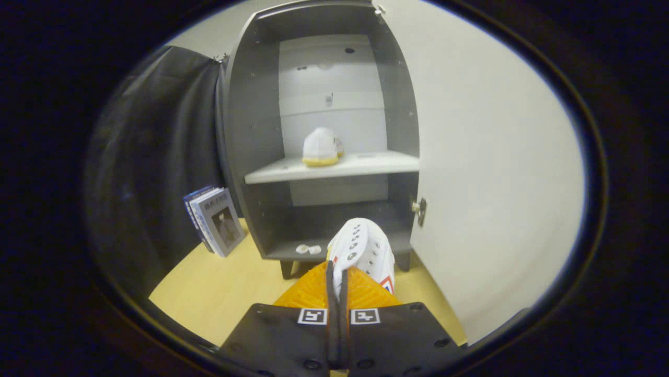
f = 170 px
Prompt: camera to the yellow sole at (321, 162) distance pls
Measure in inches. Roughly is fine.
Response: About 10 inches.

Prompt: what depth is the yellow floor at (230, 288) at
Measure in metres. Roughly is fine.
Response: 0.36 metres or so.

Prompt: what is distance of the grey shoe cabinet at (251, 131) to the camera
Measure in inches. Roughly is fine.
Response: It's 12 inches away.

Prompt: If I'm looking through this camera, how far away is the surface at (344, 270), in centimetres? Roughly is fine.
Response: That's 12 centimetres.

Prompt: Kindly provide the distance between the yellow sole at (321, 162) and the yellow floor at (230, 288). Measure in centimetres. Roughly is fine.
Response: About 49 centimetres apart.

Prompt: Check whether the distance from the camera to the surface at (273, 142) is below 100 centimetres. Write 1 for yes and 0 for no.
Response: 1

